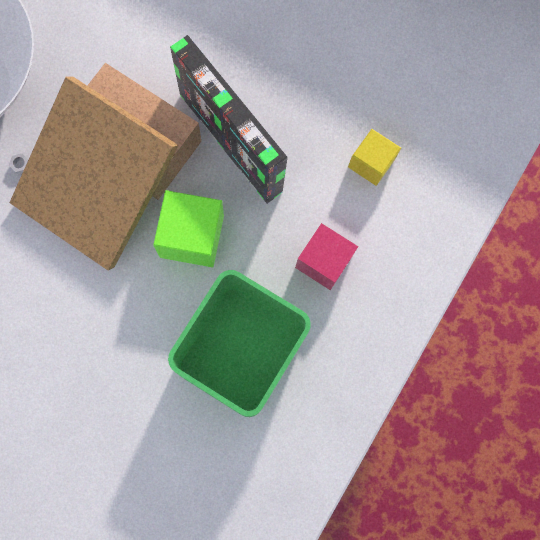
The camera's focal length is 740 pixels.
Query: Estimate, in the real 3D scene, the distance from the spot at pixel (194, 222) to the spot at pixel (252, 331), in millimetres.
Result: About 108 millimetres.
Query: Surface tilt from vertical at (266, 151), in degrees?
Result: About 90°.
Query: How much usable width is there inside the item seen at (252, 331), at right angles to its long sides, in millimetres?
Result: About 76 millimetres.
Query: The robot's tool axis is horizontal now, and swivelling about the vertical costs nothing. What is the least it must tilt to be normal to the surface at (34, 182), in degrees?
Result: About 59°.
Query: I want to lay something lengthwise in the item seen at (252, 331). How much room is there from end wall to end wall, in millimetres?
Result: About 85 millimetres.
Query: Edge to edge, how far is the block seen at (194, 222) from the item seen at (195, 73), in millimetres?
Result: About 37 millimetres.
